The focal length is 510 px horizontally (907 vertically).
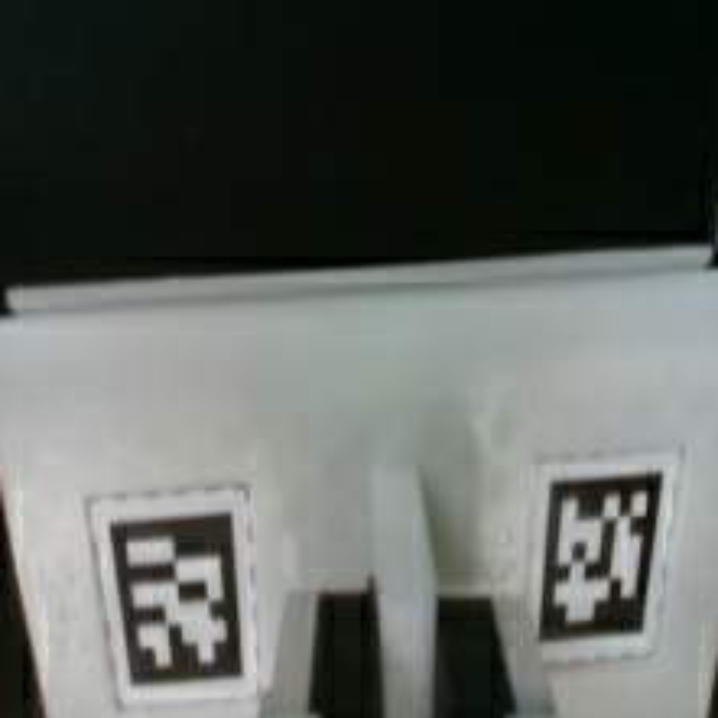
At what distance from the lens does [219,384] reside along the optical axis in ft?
0.338

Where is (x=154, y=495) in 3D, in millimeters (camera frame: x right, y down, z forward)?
(-42, 16, 107)

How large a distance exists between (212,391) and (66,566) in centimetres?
3.9

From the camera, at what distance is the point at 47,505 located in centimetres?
10.6

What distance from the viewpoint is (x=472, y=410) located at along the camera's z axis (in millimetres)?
107

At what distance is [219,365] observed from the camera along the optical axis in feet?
0.335

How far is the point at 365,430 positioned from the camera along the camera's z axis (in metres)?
0.107

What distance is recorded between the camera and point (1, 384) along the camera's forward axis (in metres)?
0.100

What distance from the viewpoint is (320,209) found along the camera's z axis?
0.091m

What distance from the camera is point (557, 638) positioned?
12.0 centimetres

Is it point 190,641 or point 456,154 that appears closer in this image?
point 456,154

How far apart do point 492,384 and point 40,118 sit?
86 millimetres

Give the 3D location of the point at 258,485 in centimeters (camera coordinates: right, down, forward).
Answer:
(-2.1, 1.5, 10.8)

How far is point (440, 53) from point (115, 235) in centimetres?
5.8

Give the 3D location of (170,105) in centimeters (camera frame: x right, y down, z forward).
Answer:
(-3.1, -2.3, 8.5)

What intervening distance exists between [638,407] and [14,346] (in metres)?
0.126

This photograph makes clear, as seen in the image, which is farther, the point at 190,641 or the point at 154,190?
the point at 190,641

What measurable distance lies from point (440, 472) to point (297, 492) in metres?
0.031

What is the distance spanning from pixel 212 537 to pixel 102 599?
2.5cm

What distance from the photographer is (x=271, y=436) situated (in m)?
0.106
